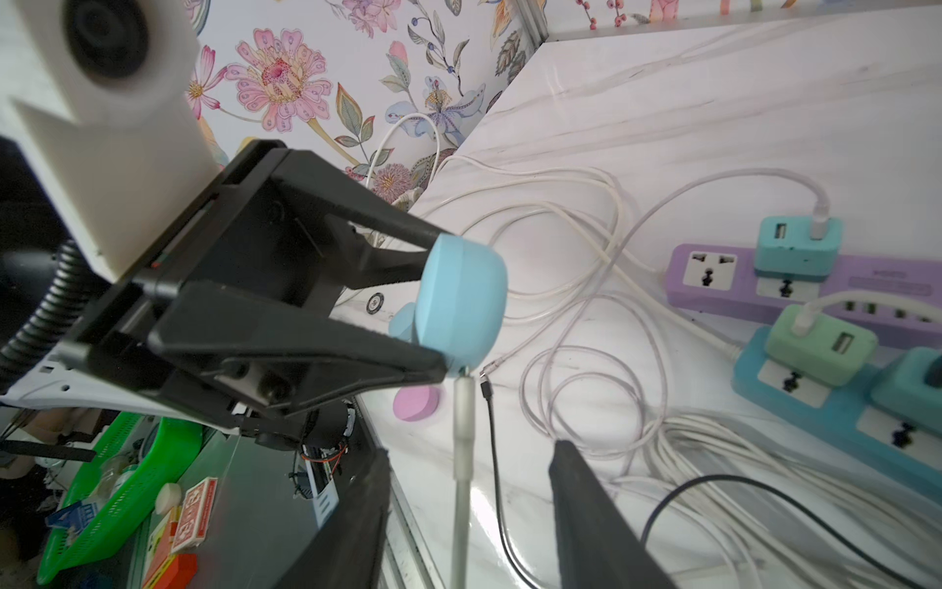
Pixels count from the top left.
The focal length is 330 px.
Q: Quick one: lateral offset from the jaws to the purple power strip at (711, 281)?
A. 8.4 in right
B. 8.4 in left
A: A
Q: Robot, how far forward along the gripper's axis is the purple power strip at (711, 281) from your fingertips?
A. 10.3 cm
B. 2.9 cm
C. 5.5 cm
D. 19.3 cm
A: D
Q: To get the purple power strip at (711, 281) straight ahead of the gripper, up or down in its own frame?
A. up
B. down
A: B
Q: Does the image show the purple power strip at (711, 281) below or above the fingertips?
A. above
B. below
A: A
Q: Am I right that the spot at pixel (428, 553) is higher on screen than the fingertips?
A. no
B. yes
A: A
